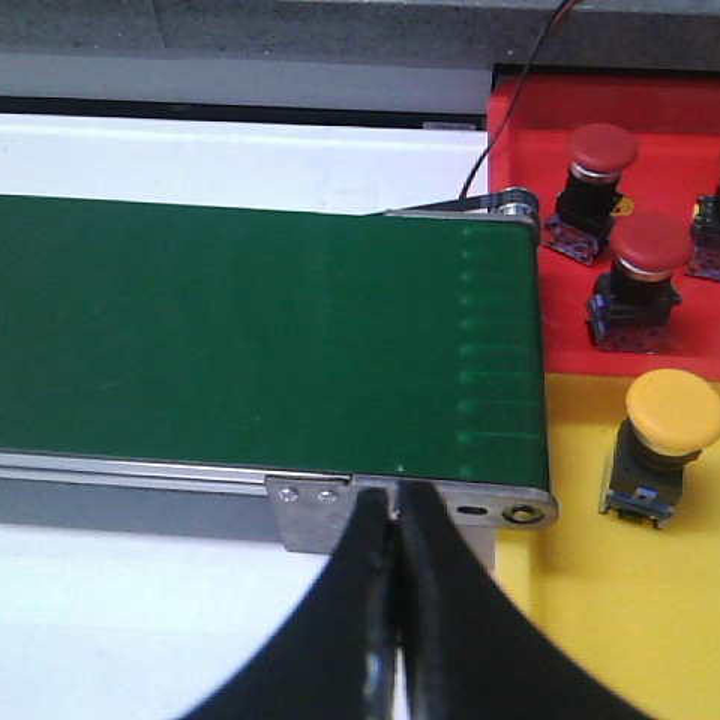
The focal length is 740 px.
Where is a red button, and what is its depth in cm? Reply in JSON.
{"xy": [602, 149], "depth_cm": 39.5}
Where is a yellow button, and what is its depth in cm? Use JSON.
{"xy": [675, 411], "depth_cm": 29.2}
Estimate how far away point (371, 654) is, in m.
0.070
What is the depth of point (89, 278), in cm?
35.3
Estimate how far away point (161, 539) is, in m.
0.347
